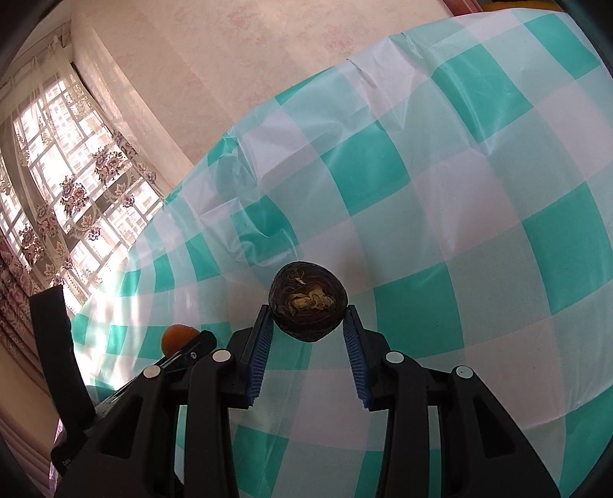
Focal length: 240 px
If a tool sweeps the dark brown round fruit at [307, 300] rightward in the camera image, does the dark brown round fruit at [307, 300] get closer to the orange at [175, 336]?
no
Splitting the photo down the middle, which half would be safe to throw away if the orange at [175, 336] is needed, left or right?
right
Cutting a taut straight cable from the camera to each object, which object, the orange at [175, 336] or the dark brown round fruit at [307, 300], gets the longer cable?
the orange
